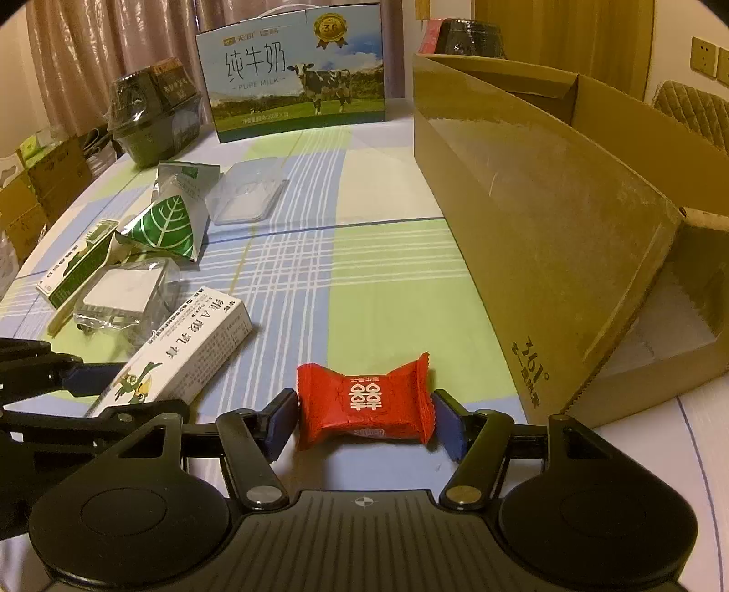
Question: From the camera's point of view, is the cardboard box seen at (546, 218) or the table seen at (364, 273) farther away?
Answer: The table.

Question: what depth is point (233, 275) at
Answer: 25.2cm.

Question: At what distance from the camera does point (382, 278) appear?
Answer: 23.7cm.

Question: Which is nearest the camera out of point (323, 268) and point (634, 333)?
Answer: Point (634, 333).

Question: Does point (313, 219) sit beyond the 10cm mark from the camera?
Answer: Yes.

